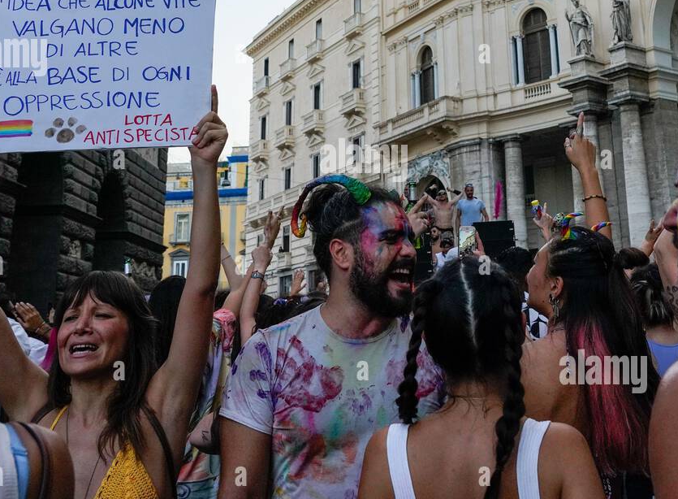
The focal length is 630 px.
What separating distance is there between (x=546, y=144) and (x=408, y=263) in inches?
883

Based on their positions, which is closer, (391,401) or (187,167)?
(391,401)

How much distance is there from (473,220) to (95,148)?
9.47 metres

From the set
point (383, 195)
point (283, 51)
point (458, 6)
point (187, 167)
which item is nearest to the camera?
point (383, 195)

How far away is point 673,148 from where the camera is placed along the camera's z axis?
60.7 ft

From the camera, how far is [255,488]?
2.10 meters

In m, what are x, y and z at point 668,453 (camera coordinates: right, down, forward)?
(0.67, 0.41, 1.29)

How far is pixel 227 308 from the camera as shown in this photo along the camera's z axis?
4.06 meters

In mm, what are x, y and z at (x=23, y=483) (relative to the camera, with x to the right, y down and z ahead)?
(-600, 443, 1260)

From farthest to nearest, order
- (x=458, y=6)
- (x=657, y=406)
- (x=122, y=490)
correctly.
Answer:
(x=458, y=6) → (x=122, y=490) → (x=657, y=406)

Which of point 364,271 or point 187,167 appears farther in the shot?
point 187,167

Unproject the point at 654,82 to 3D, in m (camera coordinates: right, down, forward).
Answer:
(9.89, -5.21, 18.88)

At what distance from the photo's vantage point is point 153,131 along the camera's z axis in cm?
288

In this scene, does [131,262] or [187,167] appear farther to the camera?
[187,167]

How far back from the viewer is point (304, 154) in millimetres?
32918

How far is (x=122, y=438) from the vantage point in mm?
2104

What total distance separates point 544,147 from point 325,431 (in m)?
23.0

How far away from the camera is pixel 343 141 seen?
98.4 ft

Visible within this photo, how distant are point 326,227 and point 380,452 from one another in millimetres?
1000

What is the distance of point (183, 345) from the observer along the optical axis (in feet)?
7.18

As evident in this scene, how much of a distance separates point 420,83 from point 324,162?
735cm

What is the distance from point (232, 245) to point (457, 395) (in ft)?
156

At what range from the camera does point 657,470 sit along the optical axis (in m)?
1.32
